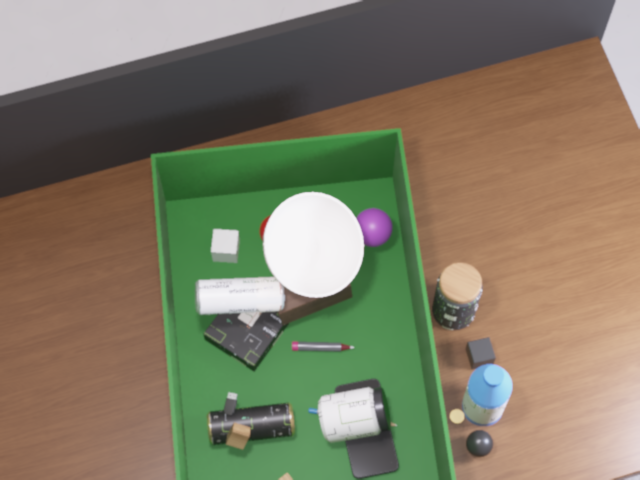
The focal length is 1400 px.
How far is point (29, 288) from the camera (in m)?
2.307
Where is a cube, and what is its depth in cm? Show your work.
Location: (480, 353)
Edge pixels: (468, 356), (493, 350)
Size in the image = √((493 − 468)² + (356 − 350)²) = 26 px
Physical size ≈ 4.2 cm
Depth = focal length × physical size ÷ size in the image = 1400 × 4.2 ÷ 26 = 226.2 cm
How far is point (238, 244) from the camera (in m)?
2.320
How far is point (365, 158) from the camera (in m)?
2.304
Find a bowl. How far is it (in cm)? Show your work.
Location: (313, 244)
Edge pixels: (313, 193), (313, 296)
Size in the image = 296 − 193 = 103 px
Physical size ≈ 16.0 cm
Depth = focal length × physical size ÷ size in the image = 1400 × 16.0 ÷ 103 = 217.5 cm
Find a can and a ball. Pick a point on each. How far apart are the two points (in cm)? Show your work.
Can: at (238, 295), depth ≈ 213.1 cm
Ball: at (374, 227), depth ≈ 224.2 cm
Difference across the image ≈ 23.7 cm
Depth difference = 224.2 − 213.1 = 11.1 cm
Straight-line distance = √(difference across the image² + depth difference²) = √(23.7² + 11.1²) = 26.2 cm
